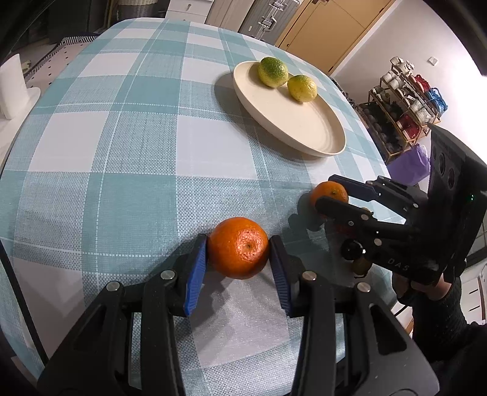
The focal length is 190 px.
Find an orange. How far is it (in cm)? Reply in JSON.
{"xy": [239, 248], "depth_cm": 10.7}
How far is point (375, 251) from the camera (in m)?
0.12
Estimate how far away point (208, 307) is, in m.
0.12
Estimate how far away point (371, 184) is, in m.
0.17
